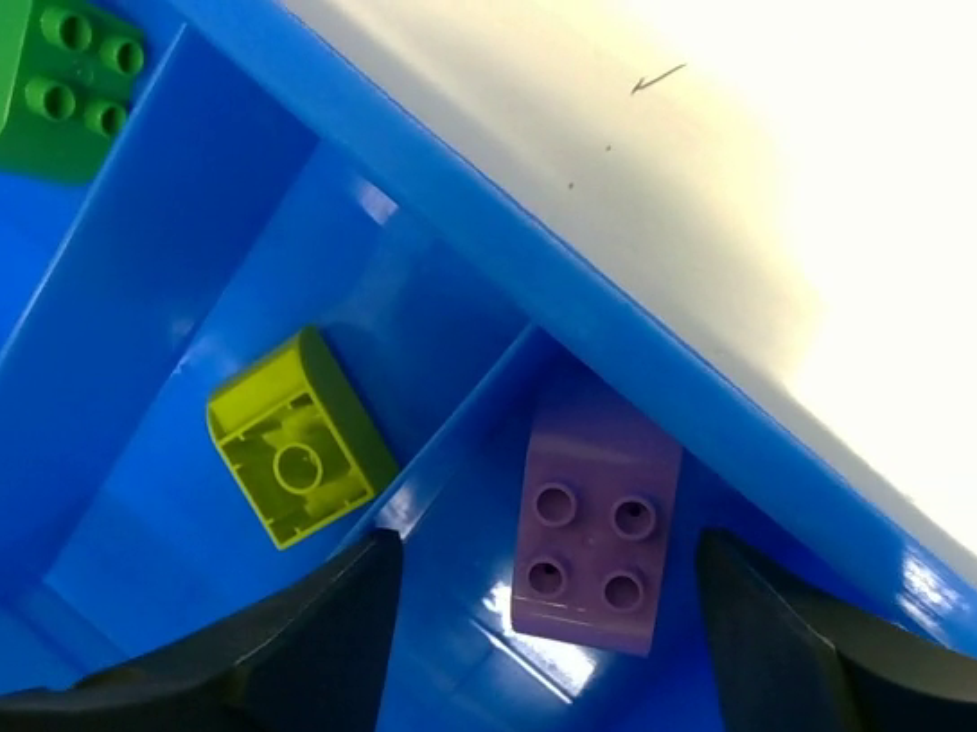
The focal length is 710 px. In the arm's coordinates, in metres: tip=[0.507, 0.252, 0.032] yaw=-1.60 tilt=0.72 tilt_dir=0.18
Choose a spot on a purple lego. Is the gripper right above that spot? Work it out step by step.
Purple lego: at (600, 483)
Where the gripper would land: (546, 541)
Error right in the picture ~ 0.012 m
Error up in the picture ~ 0.013 m
Picture right, in the arm's axes = (cos(yaw), sin(yaw)) = (cos(-1.60), sin(-1.60)) = (-0.029, -1.000)
Picture up, in the arm's axes = (-sin(yaw), cos(yaw)) = (1.000, -0.029)
Move = error right * picture right + error up * picture up = 0.012 * (-0.029, -1.000) + 0.013 * (1.000, -0.029) = (0.013, -0.012) m
Goal = tip + move = (0.507, 0.252) + (0.013, -0.012) = (0.520, 0.240) m
Distance to move = sqrt(0.013**2 + (-0.012)**2) = 0.018 m
Lined up (within 0.02 m)? 0.018 < 0.02, so yes
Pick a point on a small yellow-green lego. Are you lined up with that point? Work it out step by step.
Small yellow-green lego: at (308, 458)
Where the gripper would land: (546, 541)
Error right in the picture ~ -0.064 m
Error up in the picture ~ 0.012 m
Picture right, in the arm's axes = (cos(yaw), sin(yaw)) = (cos(-1.60), sin(-1.60)) = (-0.029, -1.000)
Picture up, in the arm's axes = (-sin(yaw), cos(yaw)) = (1.000, -0.029)
Move = error right * picture right + error up * picture up = -0.064 * (-0.029, -1.000) + 0.012 * (1.000, -0.029) = (0.014, 0.064) m
Goal = tip + move = (0.507, 0.252) + (0.014, 0.064) = (0.521, 0.316) m
Distance to move = sqrt(0.014**2 + 0.064**2) = 0.066 m
Lined up (within 0.02 m)? 0.066 >= 0.02, so no
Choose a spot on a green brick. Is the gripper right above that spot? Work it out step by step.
Green brick: at (56, 67)
Where the gripper would land: (546, 541)
Error right in the picture ~ -0.117 m
Error up in the picture ~ 0.106 m
Picture right, in the arm's axes = (cos(yaw), sin(yaw)) = (cos(-1.60), sin(-1.60)) = (-0.029, -1.000)
Picture up, in the arm's axes = (-sin(yaw), cos(yaw)) = (1.000, -0.029)
Move = error right * picture right + error up * picture up = -0.117 * (-0.029, -1.000) + 0.106 * (1.000, -0.029) = (0.109, 0.114) m
Goal = tip + move = (0.507, 0.252) + (0.109, 0.114) = (0.616, 0.366) m
Distance to move = sqrt(0.109**2 + 0.114**2) = 0.158 m
Lined up (within 0.02 m)? 0.158 >= 0.02, so no
